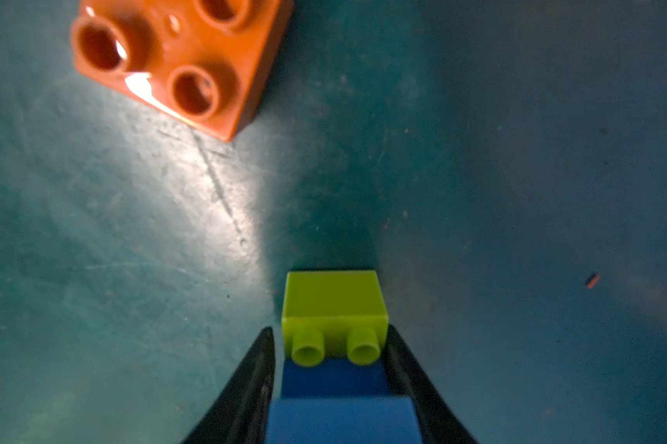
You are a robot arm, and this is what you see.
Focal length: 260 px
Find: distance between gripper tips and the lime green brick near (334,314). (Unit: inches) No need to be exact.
1 inch
